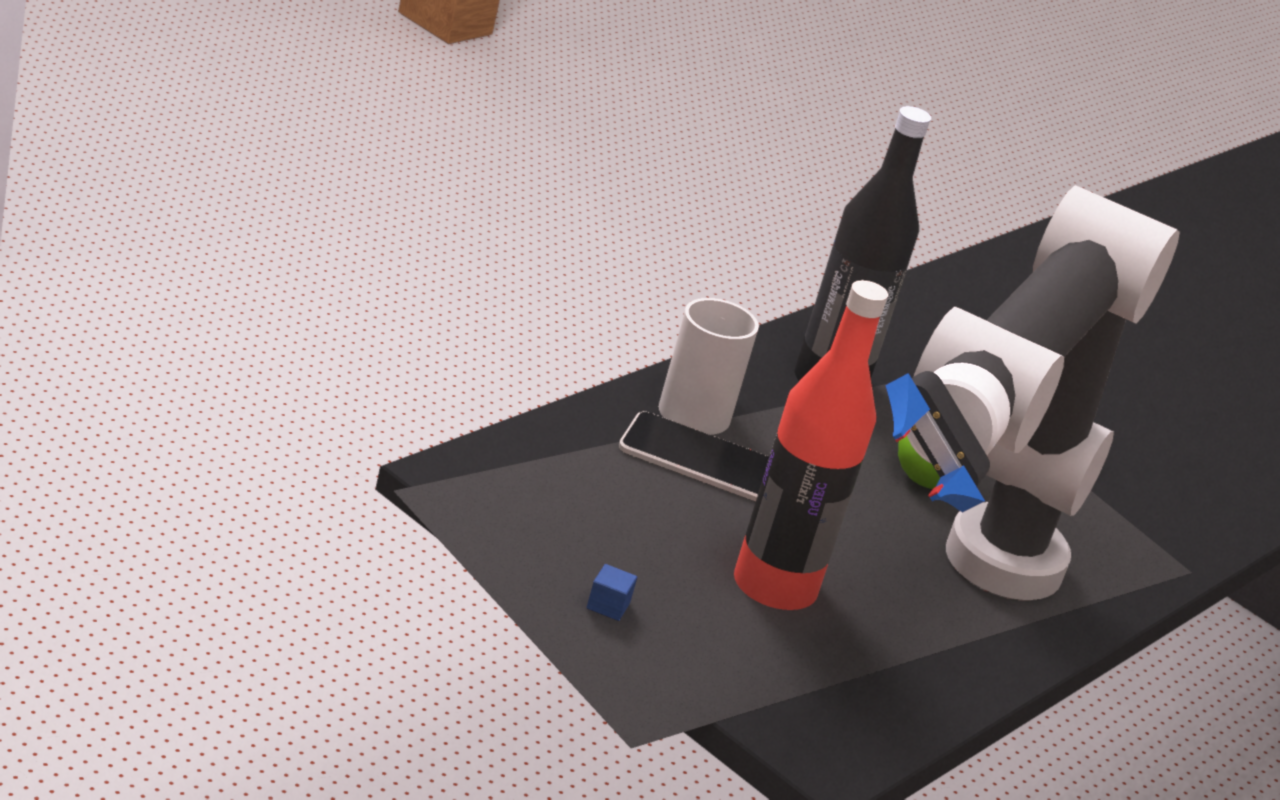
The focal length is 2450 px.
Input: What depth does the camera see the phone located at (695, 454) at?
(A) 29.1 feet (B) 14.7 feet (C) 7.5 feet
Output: (C) 7.5 feet
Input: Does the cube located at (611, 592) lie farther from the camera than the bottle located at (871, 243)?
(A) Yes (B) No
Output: (B) No
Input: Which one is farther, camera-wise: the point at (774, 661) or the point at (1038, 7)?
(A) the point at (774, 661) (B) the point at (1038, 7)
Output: (B) the point at (1038, 7)
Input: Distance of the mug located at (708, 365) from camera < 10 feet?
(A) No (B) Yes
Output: (B) Yes
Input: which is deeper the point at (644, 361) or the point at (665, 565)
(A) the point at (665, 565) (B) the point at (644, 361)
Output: (B) the point at (644, 361)
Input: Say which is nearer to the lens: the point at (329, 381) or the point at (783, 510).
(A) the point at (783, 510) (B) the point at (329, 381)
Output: (A) the point at (783, 510)
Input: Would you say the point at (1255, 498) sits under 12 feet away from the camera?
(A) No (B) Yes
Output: (B) Yes
